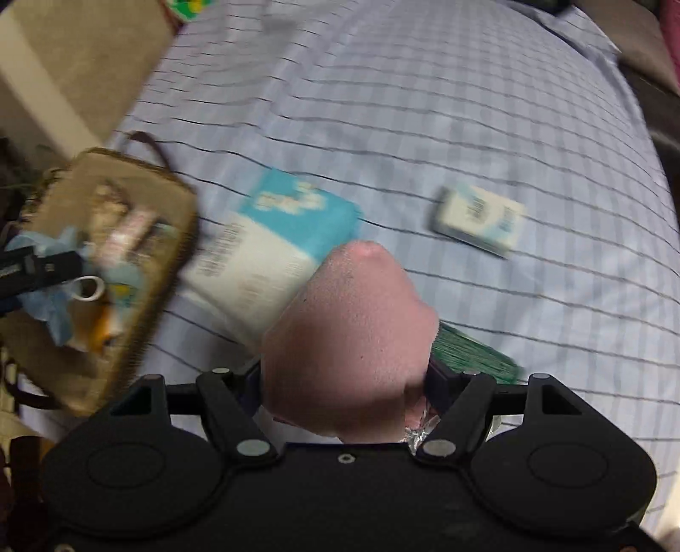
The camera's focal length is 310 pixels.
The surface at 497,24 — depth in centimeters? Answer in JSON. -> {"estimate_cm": 43.7}
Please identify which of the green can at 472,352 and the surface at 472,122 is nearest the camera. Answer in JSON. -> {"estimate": "green can at 472,352"}
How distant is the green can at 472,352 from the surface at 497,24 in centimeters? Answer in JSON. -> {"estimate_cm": 65.1}
